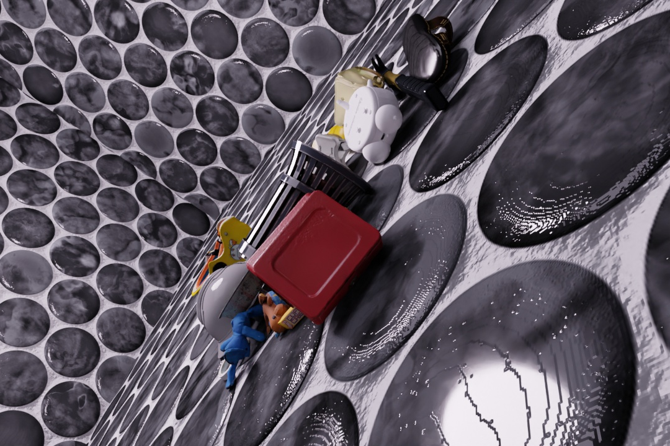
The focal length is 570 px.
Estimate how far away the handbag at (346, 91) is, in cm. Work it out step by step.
Edges: (334, 122), (382, 78)
Physical span across the line of sight ~ 13.9 cm
Span in pixels = sqrt((382 - 334)**2 + (122 - 78)**2) = 65 px
Distance = focal length * physical span / span in pixels = 570 * 13.9 / 65 = 121.9 cm
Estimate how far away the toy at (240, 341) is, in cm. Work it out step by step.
Edges: (260, 304), (226, 388)
Physical span across the line of sight ~ 16.9 cm
Span in pixels = sqrt((260 - 226)**2 + (388 - 304)**2) = 91 px
Distance = focal length * physical span / span in pixels = 570 * 16.9 / 91 = 105.9 cm
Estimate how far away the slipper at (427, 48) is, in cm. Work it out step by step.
Edges: (433, 18), (432, 83)
Physical span across the line of sight ~ 12.9 cm
Span in pixels = sqrt((433 - 432)**2 + (83 - 18)**2) = 65 px
Distance = focal length * physical span / span in pixels = 570 * 12.9 / 65 = 113.1 cm
